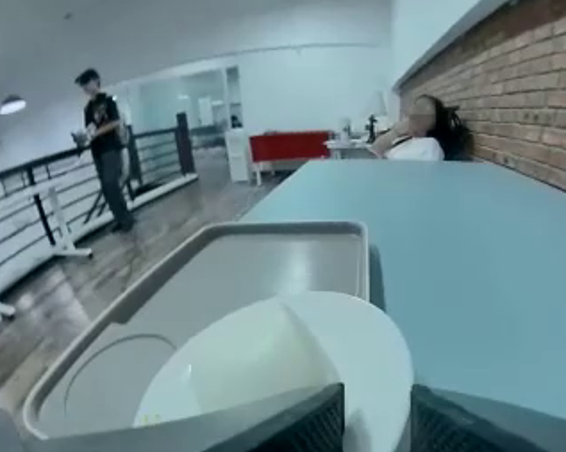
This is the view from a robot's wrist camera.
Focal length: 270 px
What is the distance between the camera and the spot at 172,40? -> About 14.9 ft.
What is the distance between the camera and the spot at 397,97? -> About 11.8 ft.
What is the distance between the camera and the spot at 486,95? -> About 3.2 ft.
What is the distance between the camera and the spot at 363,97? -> About 12.6 ft.
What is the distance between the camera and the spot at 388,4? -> About 10.8 ft.
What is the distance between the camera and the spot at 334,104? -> About 13.2 ft.
